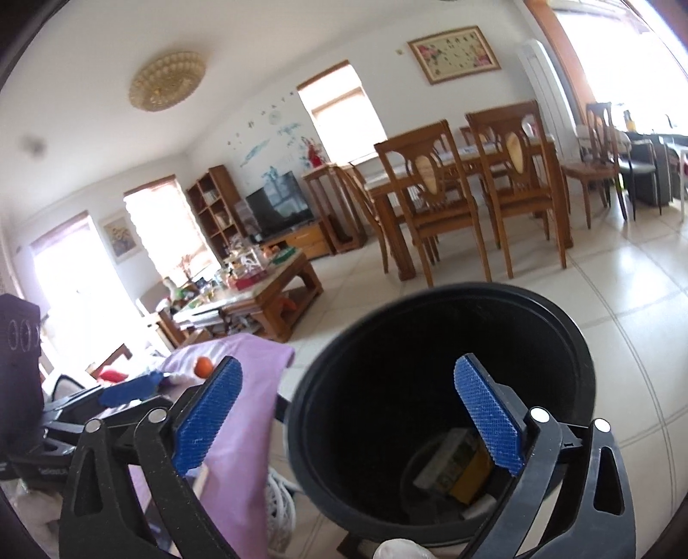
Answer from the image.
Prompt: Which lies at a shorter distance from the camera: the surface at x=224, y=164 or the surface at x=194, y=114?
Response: surface at x=194, y=114

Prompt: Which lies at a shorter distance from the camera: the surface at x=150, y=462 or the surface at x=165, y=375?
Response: surface at x=150, y=462

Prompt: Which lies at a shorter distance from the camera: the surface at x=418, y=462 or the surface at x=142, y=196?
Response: surface at x=418, y=462

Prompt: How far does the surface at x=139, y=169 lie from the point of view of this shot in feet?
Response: 10.6

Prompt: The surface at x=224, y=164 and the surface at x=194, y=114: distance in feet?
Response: 3.8

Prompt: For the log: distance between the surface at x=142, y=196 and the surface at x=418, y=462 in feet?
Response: 16.0

